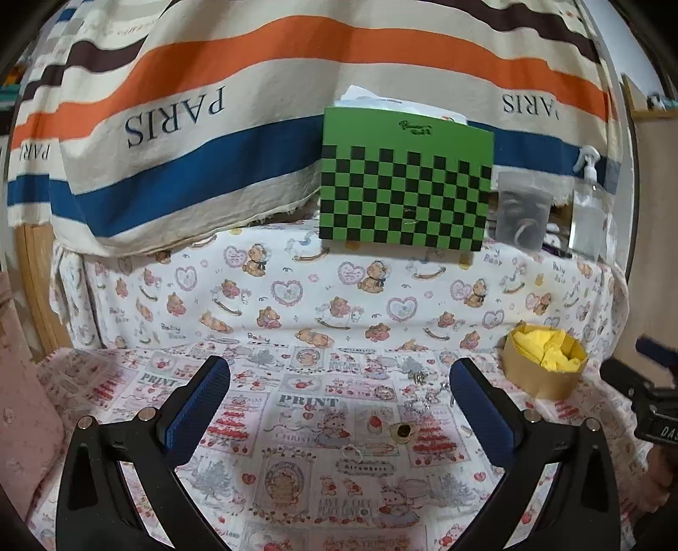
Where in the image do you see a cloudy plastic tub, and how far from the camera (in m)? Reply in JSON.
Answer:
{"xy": [523, 208], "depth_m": 0.270}

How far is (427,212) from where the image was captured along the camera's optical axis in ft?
0.772

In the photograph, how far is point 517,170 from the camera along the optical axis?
319 mm

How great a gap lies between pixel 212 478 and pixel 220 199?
10.40 inches

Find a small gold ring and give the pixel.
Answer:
(403,431)

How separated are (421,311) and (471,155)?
0.182 meters

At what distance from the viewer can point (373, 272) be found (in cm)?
27.9

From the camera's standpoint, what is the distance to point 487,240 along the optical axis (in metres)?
0.309

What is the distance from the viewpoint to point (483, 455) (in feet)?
0.512

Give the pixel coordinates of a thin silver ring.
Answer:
(352, 452)

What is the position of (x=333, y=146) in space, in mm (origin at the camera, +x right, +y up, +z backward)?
(-3, 124, -215)

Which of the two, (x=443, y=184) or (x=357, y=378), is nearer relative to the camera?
(x=443, y=184)

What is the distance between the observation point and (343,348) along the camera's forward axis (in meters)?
0.314

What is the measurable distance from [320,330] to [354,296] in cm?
6.1

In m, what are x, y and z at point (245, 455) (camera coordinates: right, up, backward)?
(-0.070, -0.132, -0.158)

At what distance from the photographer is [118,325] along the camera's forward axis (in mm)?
305

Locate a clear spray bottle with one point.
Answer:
(589, 212)

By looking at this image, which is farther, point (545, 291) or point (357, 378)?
point (545, 291)

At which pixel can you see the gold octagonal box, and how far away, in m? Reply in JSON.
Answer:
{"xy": [545, 367], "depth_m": 0.205}

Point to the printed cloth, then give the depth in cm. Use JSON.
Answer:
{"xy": [297, 407], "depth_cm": 21.1}

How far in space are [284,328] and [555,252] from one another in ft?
1.330

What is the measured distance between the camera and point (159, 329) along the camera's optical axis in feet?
0.999
